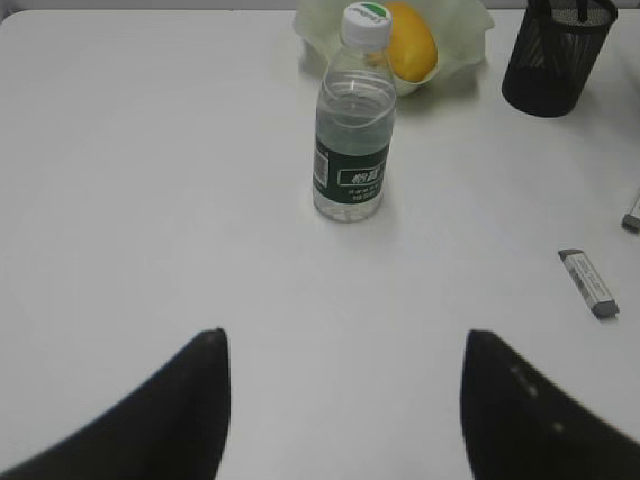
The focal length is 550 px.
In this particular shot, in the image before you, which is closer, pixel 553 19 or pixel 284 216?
pixel 284 216

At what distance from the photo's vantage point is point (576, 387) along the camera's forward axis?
14.73 inches

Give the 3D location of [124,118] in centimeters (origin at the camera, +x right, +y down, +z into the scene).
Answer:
(-18.6, -11.6, 53.0)

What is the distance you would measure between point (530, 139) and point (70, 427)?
1.494 ft

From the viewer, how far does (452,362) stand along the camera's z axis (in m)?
0.383

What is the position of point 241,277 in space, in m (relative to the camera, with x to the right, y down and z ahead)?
(-0.060, 0.028, 0.421)

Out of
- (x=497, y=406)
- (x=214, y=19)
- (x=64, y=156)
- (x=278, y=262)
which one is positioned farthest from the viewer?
(x=214, y=19)

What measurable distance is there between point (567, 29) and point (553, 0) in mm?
67

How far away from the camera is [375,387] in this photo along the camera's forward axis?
0.369m

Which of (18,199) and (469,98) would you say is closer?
(18,199)

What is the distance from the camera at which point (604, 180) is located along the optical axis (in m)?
0.502

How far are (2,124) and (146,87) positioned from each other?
0.134 metres

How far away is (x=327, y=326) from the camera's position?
39.7 centimetres

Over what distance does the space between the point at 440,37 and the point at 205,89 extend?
0.887ft

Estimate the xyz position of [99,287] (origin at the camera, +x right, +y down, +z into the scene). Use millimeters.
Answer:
(-160, 34, 410)

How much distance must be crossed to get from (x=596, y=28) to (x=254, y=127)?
322mm

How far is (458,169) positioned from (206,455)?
0.439 meters

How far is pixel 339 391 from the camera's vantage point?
14.43 inches

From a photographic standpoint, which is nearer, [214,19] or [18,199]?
[18,199]

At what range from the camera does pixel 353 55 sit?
35.8cm

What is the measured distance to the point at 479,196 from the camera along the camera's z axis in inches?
19.05

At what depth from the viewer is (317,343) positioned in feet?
1.272

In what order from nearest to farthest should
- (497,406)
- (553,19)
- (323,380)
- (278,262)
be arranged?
1. (497,406)
2. (323,380)
3. (278,262)
4. (553,19)
